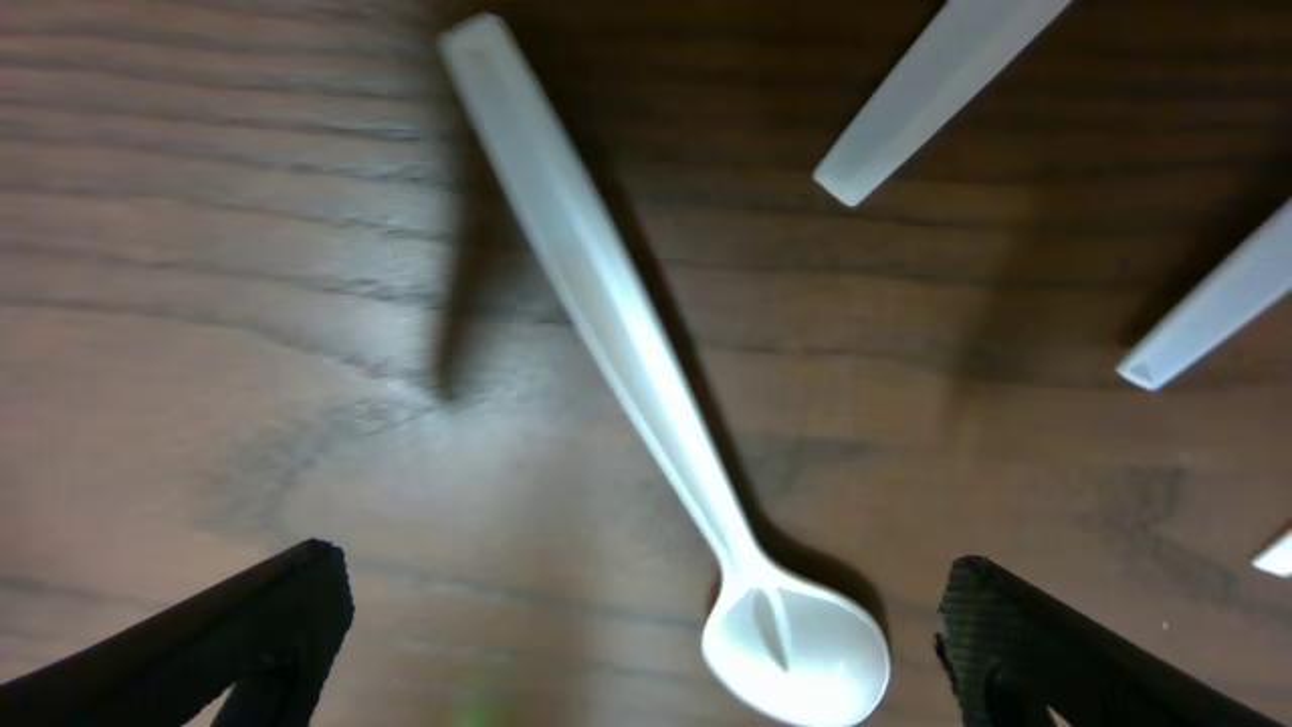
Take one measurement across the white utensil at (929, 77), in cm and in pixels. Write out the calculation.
Real size ≈ 1.0 cm
Opposite edges: (907, 55), (959, 108)
Size in the image = √((959 - 907)² + (108 - 55)²) = 74 px
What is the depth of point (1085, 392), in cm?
10.6
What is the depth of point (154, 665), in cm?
6.2
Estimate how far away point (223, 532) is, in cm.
13.5
